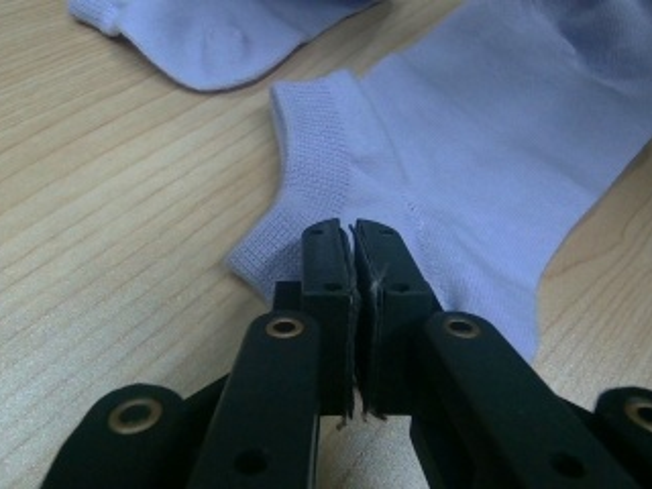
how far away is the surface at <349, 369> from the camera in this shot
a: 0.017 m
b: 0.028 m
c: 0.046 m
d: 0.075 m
d

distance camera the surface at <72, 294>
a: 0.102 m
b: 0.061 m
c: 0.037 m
a

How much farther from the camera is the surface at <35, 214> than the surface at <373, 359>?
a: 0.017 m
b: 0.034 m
b

